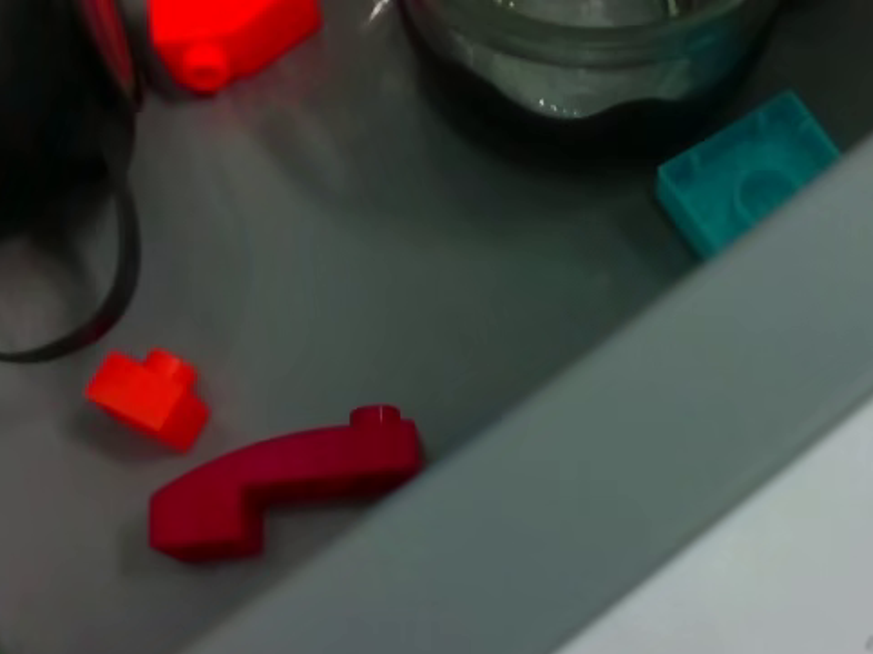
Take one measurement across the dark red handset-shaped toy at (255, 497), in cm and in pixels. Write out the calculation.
Real size ≈ 5.0 cm
Opposite edges: (152, 548), (412, 421)
Size in pixels = √((412 − 152)² + (548 − 421)²) = 289 px
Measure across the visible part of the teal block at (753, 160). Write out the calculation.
Real size ≈ 3.5 cm
Opposite edges: (675, 220), (812, 116)
Size in pixels = √((812 − 675)² + (220 − 116)²) = 172 px
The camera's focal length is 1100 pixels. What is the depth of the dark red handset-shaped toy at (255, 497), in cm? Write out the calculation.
Depth = focal length × real size ÷ size in pixels = 1100 × 5.0 ÷ 289 = 19.0 cm
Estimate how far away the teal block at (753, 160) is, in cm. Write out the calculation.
Depth = focal length × real size ÷ size in pixels = 1100 × 3.5 ÷ 172 = 22.4 cm
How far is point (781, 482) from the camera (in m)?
0.21
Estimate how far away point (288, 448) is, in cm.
19.9
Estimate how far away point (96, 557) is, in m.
0.21
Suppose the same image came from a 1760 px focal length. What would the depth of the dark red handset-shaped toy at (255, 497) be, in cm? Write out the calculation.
Depth = focal length × real size ÷ size in pixels = 1760 × 5.0 ÷ 289 = 30.4 cm
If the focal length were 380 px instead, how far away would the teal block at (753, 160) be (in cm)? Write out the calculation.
Depth = focal length × real size ÷ size in pixels = 380 × 3.5 ÷ 172 = 7.7 cm
